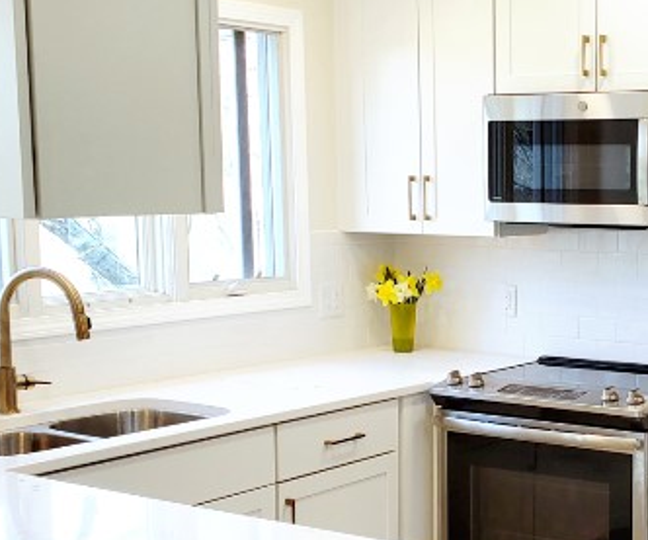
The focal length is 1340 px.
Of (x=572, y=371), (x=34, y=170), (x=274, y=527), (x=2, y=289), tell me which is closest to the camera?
(x=34, y=170)

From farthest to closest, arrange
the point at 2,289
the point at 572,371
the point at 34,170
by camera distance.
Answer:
the point at 572,371 > the point at 2,289 > the point at 34,170

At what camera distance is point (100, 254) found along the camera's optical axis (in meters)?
4.05

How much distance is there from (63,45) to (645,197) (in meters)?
2.47

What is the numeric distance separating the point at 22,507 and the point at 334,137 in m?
2.52

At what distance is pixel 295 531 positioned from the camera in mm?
2205

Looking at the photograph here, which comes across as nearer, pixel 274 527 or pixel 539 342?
pixel 274 527

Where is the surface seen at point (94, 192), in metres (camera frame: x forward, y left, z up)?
(1.83, 0.31, 0.11)

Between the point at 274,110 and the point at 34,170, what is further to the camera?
the point at 274,110

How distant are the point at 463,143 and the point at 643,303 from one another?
0.77 meters

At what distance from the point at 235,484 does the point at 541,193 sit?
140cm

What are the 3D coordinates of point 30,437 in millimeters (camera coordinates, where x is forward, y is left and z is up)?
(3412, 755, -431)

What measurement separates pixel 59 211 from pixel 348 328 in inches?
118

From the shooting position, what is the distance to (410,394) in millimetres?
4011

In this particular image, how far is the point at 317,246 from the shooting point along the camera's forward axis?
15.2 feet

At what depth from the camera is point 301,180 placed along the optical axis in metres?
4.56

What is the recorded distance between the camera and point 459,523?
409 cm

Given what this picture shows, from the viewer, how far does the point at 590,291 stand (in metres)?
4.46

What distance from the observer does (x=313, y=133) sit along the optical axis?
15.1 feet

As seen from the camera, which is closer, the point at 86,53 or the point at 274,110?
the point at 86,53

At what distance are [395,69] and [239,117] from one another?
0.54 meters

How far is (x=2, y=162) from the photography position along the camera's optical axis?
179 centimetres

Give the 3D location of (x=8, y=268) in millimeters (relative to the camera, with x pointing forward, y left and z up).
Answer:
(3760, 888, 6)
